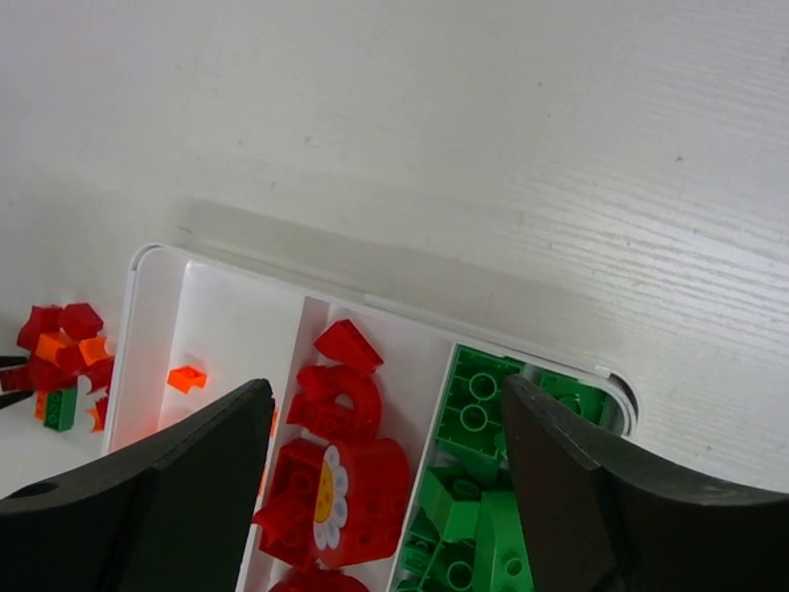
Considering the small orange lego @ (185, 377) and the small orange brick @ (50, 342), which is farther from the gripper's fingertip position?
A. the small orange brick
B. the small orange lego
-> A
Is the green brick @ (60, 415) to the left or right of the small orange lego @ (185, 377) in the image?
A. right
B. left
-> B
